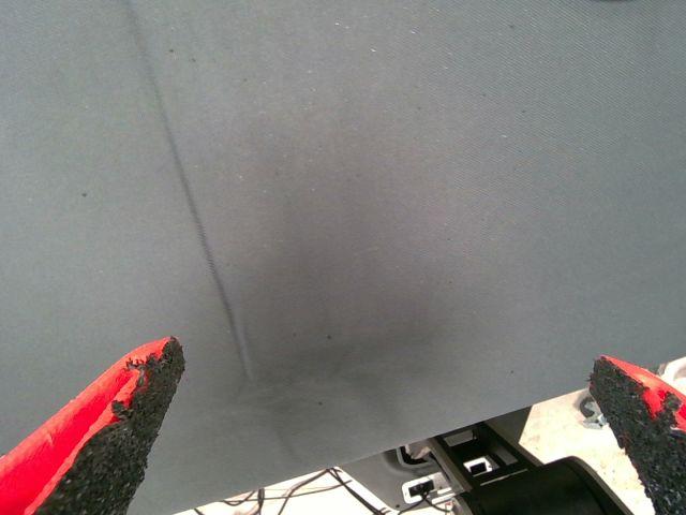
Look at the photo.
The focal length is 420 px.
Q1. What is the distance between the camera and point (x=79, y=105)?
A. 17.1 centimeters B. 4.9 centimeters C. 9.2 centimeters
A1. A

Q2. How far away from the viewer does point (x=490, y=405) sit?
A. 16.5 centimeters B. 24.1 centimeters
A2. B

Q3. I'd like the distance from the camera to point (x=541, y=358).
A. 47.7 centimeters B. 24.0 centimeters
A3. B

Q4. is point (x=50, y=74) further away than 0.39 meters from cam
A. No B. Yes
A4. A

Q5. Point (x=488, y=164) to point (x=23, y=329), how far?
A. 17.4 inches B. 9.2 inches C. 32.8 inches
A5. B

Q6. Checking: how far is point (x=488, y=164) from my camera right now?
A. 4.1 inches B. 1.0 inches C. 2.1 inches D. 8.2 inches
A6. D

